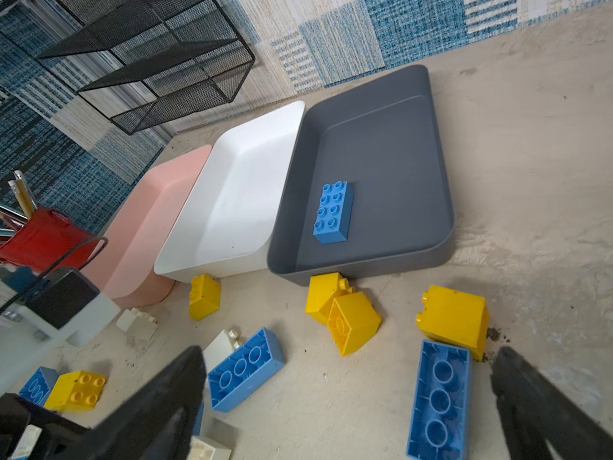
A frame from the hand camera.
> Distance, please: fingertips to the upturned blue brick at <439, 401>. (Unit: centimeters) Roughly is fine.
The upturned blue brick at <439, 401> is 13 centimeters away.
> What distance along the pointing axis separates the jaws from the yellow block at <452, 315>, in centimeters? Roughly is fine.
Roughly 9 centimeters ahead of the tips.
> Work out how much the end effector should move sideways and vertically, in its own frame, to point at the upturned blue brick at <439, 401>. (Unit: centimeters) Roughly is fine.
Aligning the claw with the upturned blue brick at <439, 401> in the gripper's frame takes 6 centimeters to the right and 11 centimeters down.
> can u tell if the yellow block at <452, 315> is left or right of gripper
I'd say right.
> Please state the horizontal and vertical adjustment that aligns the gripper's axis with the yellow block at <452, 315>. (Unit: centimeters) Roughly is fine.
The sideways and vertical offset from the gripper's axis to the yellow block at <452, 315> is 7 centimeters to the right and 7 centimeters down.
